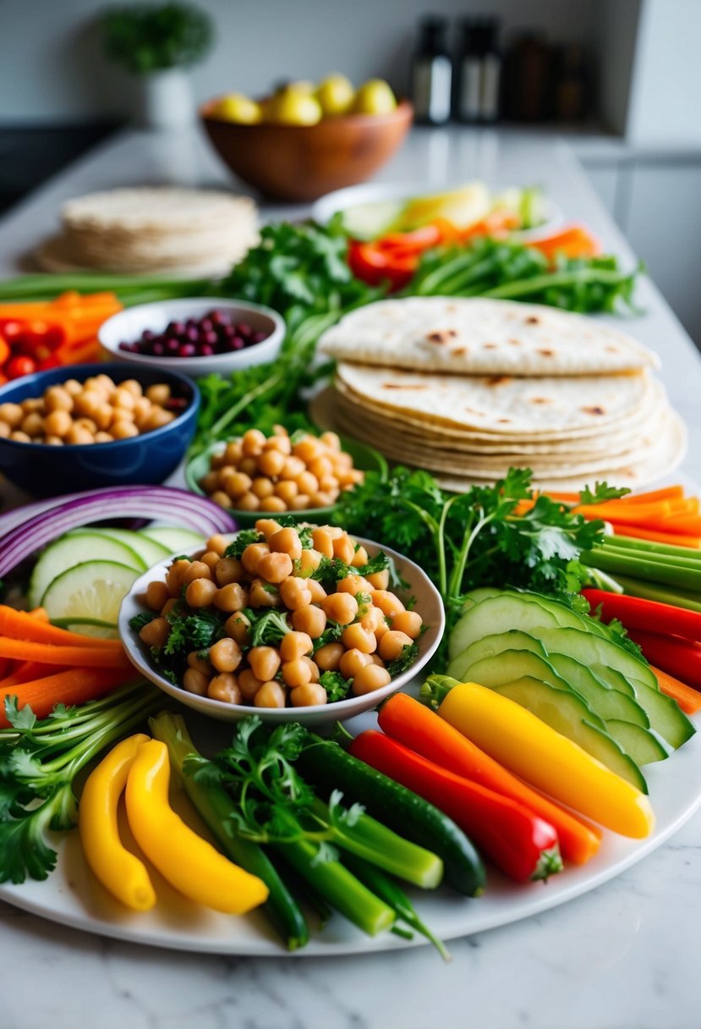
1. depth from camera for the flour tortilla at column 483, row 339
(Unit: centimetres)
96.9
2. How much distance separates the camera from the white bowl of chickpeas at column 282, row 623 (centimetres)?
64.7
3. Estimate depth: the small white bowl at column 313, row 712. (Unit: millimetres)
635
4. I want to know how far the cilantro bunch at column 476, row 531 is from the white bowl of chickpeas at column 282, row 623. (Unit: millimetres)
129
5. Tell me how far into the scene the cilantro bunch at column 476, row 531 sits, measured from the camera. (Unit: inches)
28.7
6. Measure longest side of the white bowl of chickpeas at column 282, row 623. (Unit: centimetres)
14.5
